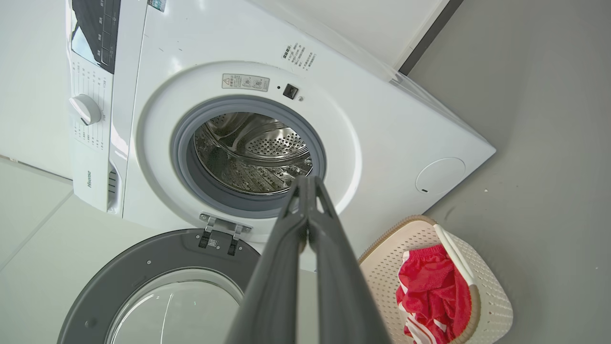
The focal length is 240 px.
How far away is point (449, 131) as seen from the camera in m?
0.464

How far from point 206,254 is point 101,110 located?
1.247 feet

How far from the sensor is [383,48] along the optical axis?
895mm

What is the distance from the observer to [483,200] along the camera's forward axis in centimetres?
52.2

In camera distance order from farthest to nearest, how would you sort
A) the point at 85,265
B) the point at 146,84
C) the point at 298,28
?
1. the point at 85,265
2. the point at 146,84
3. the point at 298,28

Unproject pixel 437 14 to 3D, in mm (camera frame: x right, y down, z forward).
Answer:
(482, -557, 818)

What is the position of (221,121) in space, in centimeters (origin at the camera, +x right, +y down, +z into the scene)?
(-30.0, -18.4, 87.4)

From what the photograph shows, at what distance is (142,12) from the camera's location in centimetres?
33.6

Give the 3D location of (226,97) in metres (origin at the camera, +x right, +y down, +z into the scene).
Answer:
(-0.139, -0.133, 0.431)

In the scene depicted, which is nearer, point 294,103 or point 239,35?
point 239,35

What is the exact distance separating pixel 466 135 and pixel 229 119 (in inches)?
28.75

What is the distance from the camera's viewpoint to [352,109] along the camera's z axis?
428 mm

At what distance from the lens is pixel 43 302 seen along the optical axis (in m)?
0.819

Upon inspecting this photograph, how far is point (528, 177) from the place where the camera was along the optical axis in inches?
17.89

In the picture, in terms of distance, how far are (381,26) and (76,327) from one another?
118.0cm

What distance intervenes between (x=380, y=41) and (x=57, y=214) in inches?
63.98

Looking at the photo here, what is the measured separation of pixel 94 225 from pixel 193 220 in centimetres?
87.8

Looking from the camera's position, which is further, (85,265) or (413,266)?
(85,265)

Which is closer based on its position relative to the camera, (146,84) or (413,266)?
(146,84)

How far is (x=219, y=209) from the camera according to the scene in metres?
0.619

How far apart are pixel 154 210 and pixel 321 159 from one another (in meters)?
0.435

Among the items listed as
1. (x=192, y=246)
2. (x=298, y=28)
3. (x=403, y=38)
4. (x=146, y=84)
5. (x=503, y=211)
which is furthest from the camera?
(x=403, y=38)

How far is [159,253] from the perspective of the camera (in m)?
0.539
